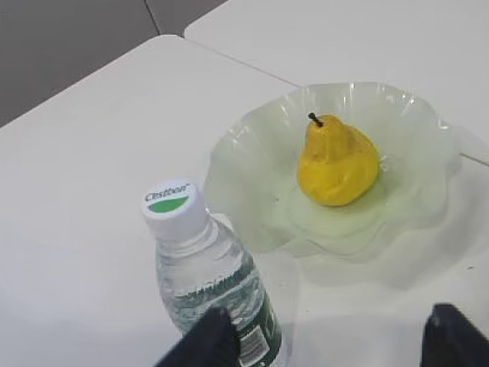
Operator: Which way does the yellow pear have to go in the picture to reach the bottle? Up or down?
Robot: Down.
Operator: what side of the gripper is the bottle on, horizontally speaking, in this image?
Robot: Left.
Operator: which way do i move the gripper sideways to line up with the yellow pear?
Robot: Right.
Operator: Which is it for the bottle to reach the yellow pear: farther from the camera, or closer to it?
Robot: Farther.
